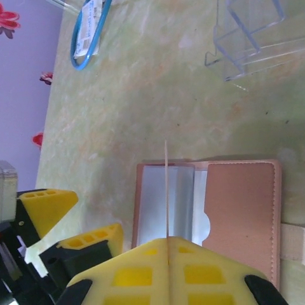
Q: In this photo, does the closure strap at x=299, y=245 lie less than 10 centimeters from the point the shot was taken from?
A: No
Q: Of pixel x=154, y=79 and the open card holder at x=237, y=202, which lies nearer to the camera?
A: The open card holder at x=237, y=202
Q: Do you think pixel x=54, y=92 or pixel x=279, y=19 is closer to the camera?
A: Pixel x=279, y=19
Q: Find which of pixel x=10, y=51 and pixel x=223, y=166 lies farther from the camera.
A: Pixel x=10, y=51
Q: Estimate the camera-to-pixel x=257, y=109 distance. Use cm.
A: 18.2 centimeters
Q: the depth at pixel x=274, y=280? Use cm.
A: 15.3 centimeters
